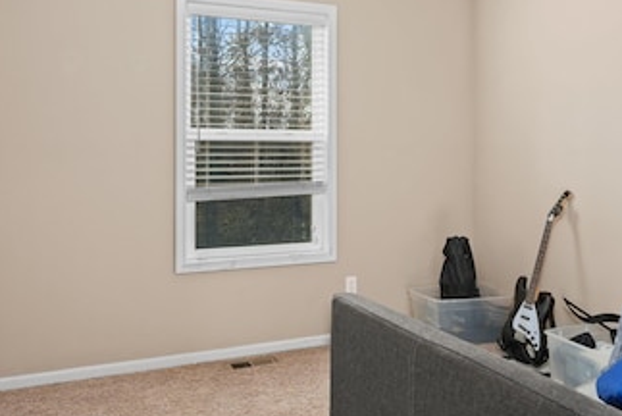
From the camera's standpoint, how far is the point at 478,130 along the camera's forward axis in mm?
4339

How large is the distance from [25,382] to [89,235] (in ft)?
2.69

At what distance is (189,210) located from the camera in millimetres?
3534

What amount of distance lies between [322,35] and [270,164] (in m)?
0.90

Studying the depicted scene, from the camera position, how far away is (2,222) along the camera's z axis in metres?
3.03

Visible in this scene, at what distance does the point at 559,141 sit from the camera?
3.73 metres

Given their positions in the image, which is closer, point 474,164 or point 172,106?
point 172,106

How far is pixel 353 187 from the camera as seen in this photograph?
13.0ft

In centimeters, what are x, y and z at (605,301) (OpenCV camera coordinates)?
(158, 50, 348)

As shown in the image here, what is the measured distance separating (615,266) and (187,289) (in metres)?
2.35

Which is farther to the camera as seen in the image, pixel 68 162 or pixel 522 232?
pixel 522 232

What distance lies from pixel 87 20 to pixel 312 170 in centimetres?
163

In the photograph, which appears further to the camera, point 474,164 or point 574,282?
point 474,164

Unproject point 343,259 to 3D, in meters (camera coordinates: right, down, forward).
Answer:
(0.20, 0.32, 3.97)

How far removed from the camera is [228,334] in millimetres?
3635

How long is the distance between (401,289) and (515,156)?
1.14 meters

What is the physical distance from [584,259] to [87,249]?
277cm

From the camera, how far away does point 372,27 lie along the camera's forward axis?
3973 millimetres

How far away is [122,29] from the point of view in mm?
3224

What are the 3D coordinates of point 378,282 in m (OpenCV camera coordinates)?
(0.43, 0.48, 4.08)

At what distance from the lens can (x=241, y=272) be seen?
367 cm
